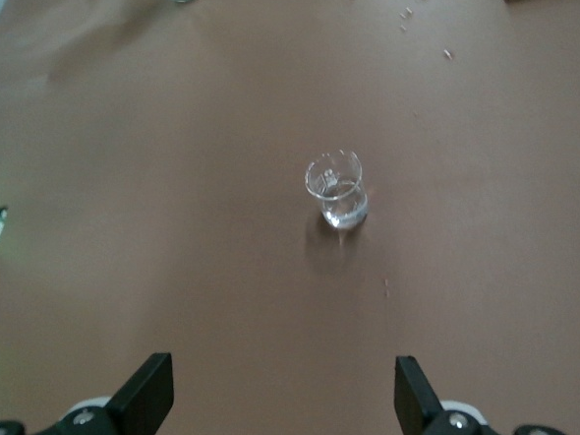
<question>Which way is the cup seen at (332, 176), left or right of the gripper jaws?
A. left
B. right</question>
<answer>B.</answer>
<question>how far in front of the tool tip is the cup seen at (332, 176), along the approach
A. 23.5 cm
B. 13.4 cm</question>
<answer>A.</answer>
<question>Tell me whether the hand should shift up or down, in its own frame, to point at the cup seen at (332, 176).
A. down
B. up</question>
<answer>B.</answer>
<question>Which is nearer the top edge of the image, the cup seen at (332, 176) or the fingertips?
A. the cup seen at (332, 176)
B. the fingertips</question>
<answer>A.</answer>
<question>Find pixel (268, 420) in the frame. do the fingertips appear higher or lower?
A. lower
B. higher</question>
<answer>B.</answer>
